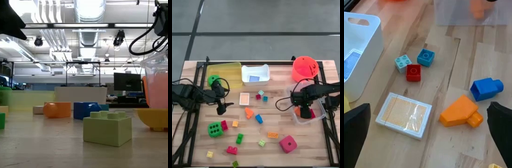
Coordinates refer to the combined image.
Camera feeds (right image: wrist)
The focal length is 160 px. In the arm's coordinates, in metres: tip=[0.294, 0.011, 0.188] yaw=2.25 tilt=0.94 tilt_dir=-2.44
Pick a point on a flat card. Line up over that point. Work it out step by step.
Flat card: pixel (403, 116)
Going straight down, the gripper lands at: (423, 157)
Error right in the image ≈ -0.036 m
Error up in the image ≈ 0.069 m
Image right, in the arm's axes = (cos(yaw), sin(yaw)) = (cos(2.25), sin(2.25)) = (-0.628, 0.778)
Image up, in the arm's axes = (-sin(yaw), cos(yaw)) = (-0.778, -0.628)
Move = error right * image right + error up * image up = -0.036 * (-0.628, 0.778) + 0.069 * (-0.778, -0.628) = (-0.031, -0.071) m
New position = tip + move = (0.294, 0.011) + (-0.031, -0.071) = (0.263, -0.060) m
Length of the move = sqrt((-0.031)^2 + (-0.071)^2) = 0.077 m
Lined up before moving (within 0.02 m)? 0.077 >= 0.02, so no
